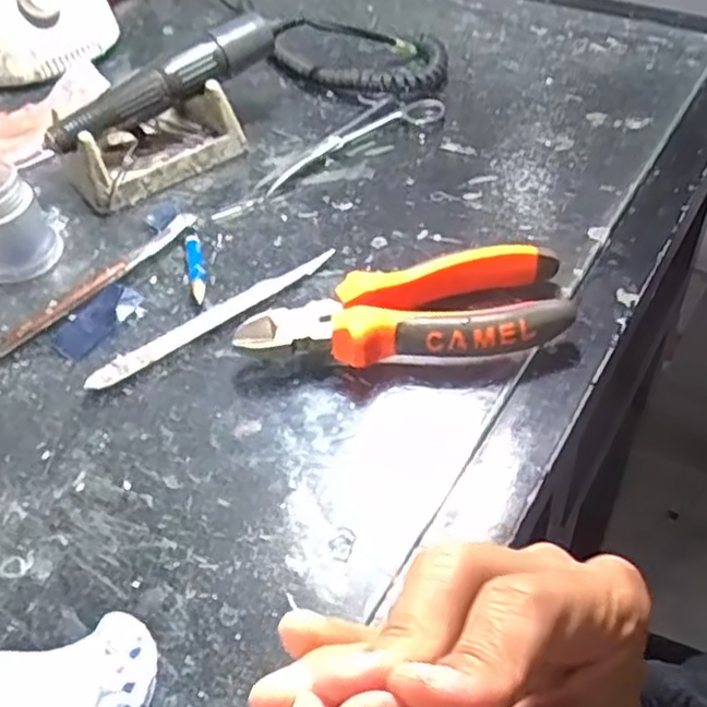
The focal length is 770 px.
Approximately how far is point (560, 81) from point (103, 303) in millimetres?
324

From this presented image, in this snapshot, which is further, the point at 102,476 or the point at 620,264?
the point at 620,264

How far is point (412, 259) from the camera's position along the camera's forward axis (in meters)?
0.409

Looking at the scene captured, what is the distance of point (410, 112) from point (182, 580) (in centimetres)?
32.2

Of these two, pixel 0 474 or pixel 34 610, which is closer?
pixel 34 610

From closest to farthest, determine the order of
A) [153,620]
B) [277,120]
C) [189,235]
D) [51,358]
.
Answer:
1. [153,620]
2. [51,358]
3. [189,235]
4. [277,120]

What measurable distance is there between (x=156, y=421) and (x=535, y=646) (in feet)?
0.765

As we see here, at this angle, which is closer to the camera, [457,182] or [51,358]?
[51,358]

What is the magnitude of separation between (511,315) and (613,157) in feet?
0.552

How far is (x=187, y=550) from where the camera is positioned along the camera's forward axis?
30.2 centimetres

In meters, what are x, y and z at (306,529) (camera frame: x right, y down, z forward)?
(-0.019, 0.070, 0.304)

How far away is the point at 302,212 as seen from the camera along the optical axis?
0.440m

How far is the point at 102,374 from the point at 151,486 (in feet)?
0.217

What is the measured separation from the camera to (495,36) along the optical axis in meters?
0.561

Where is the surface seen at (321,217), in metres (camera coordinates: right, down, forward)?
(-0.018, -0.076, 0.435)

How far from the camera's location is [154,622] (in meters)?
0.283

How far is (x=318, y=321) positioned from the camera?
0.353 metres

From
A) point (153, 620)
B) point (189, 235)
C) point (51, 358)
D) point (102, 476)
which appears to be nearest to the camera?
point (153, 620)

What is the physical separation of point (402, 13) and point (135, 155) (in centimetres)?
25.0

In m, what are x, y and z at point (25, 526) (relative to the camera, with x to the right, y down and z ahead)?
(-0.132, 0.070, 0.314)

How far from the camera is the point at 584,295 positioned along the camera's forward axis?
378 millimetres

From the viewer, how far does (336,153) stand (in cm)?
47.1

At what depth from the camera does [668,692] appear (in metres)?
0.255
